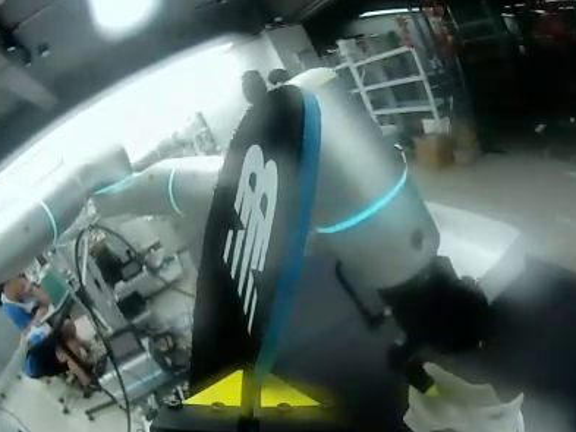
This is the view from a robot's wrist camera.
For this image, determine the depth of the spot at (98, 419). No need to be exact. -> 5 feet
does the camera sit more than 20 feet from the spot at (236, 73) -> no
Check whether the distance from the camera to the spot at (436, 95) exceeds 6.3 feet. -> yes
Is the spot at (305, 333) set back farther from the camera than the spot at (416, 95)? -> no
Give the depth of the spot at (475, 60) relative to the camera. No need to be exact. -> 11 feet
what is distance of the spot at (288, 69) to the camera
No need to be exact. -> 15 feet
